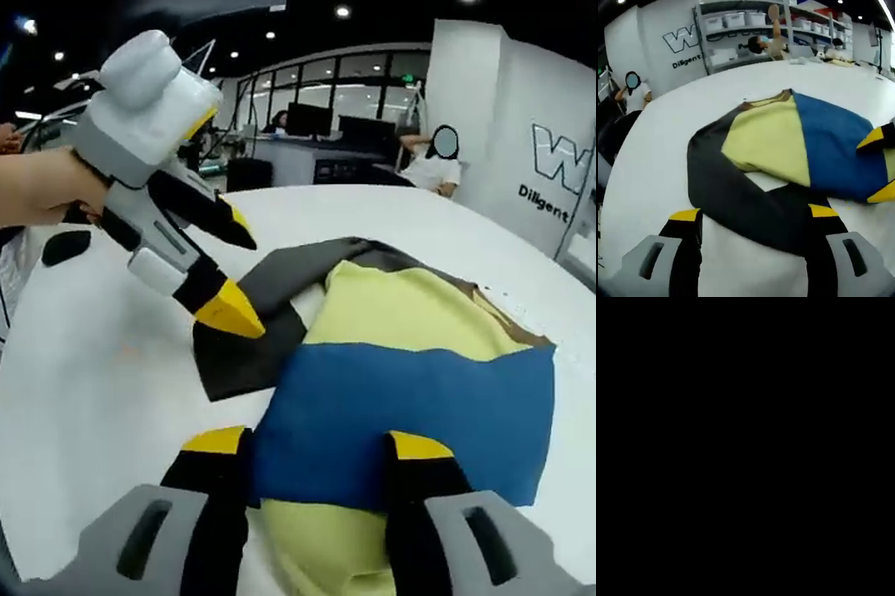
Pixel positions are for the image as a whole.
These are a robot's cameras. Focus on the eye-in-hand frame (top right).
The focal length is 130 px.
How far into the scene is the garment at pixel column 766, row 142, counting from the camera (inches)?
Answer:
8.3 inches
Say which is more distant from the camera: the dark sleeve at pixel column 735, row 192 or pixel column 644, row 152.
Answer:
Pixel column 644, row 152
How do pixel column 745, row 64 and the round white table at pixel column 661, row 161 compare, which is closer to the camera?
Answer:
The round white table at pixel column 661, row 161
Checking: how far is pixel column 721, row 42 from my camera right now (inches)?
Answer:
71.5 inches
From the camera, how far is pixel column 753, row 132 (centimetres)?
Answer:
23.5 centimetres
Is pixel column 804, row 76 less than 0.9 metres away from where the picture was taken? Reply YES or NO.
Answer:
YES
